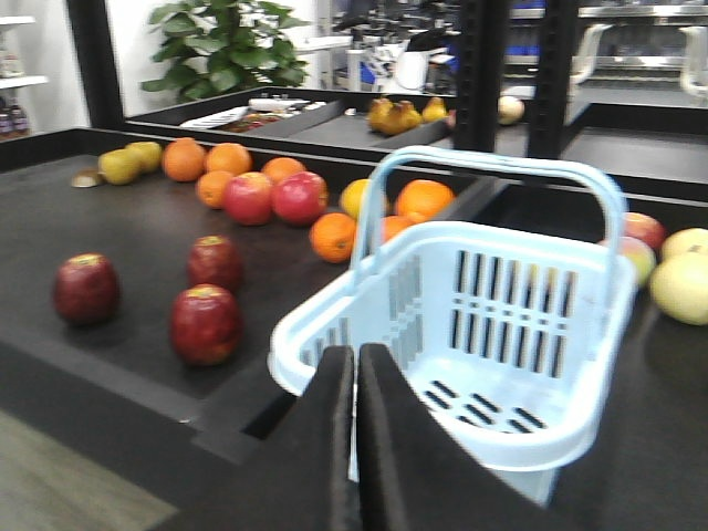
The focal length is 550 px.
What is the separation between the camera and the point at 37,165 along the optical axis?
1.40 meters

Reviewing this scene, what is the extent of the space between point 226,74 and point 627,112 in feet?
6.37

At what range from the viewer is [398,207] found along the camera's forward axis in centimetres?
90.0

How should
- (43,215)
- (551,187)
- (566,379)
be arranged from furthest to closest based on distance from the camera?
(43,215), (551,187), (566,379)

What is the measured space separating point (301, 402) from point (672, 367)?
23.49 inches

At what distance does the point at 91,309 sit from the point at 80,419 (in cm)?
18.5

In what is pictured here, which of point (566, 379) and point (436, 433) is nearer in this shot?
point (436, 433)

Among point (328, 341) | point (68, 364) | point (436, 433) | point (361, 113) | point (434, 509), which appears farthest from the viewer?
point (361, 113)

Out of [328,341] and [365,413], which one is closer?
[365,413]

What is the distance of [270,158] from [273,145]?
12.5cm

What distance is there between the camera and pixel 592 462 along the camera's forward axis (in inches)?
17.90

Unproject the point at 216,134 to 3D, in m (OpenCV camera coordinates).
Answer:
(-0.340, -0.291, 1.393)

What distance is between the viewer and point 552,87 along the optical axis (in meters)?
0.88

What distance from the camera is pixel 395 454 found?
7.6 cm

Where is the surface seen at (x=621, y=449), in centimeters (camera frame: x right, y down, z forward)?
(23.0, 17.0, 46.8)

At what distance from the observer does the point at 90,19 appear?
1397 millimetres

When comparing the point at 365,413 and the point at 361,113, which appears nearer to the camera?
the point at 365,413

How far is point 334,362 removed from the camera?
4.19 inches

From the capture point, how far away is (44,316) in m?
0.69

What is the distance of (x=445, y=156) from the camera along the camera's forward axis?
0.40m

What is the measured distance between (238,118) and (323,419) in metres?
1.67

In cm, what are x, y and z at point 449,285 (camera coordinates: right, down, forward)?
(9.9, 3.7, 54.6)

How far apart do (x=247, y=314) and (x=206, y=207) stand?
0.46 m
